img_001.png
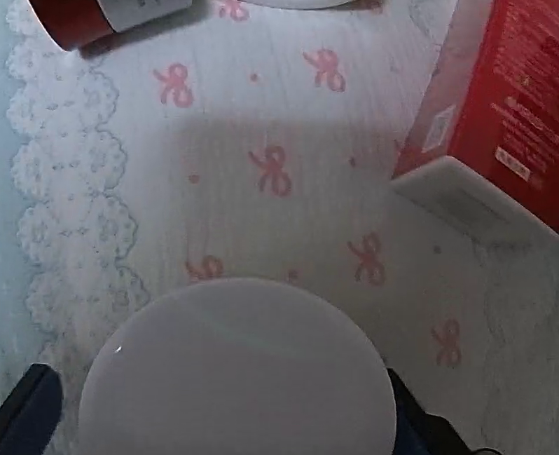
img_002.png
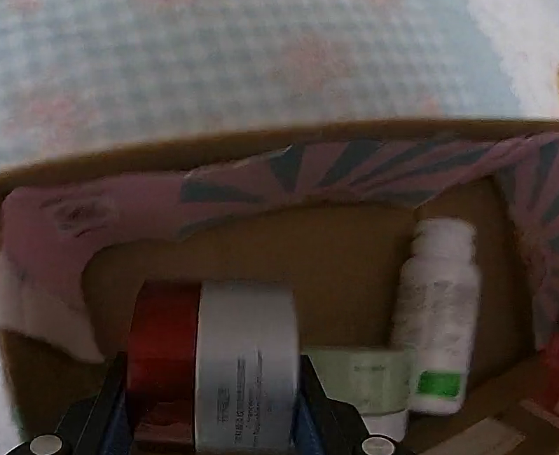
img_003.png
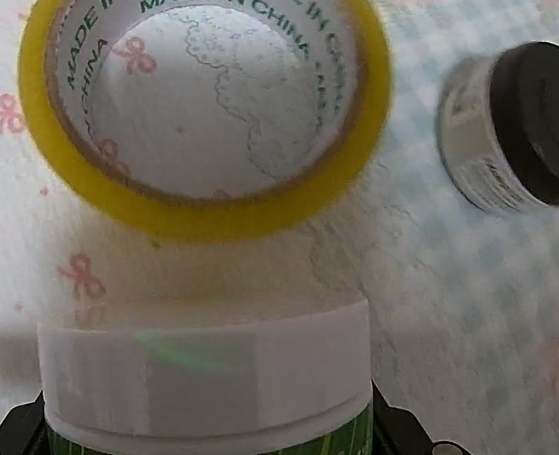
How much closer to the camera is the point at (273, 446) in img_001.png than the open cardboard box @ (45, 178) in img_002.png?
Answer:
1.4in
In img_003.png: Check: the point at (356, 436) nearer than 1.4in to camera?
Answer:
no
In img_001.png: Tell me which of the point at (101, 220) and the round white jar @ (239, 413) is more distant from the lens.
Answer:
the point at (101, 220)
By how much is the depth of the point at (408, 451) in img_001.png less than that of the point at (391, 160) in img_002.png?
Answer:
3.8in
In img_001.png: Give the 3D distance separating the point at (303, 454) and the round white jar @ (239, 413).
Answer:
0.6in
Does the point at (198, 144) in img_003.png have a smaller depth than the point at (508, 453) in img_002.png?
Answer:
yes
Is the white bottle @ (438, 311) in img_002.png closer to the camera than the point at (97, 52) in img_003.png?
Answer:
no
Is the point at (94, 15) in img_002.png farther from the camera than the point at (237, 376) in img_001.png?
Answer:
yes
